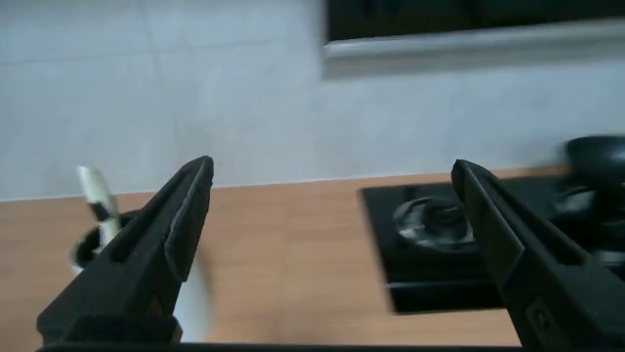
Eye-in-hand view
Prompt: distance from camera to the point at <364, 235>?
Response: 27.8in

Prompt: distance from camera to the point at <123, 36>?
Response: 30.7in

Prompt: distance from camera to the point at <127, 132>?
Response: 35.1in

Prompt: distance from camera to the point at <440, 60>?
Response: 31.7in

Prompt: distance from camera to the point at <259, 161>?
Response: 36.7in

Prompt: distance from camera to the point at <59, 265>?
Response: 26.9in

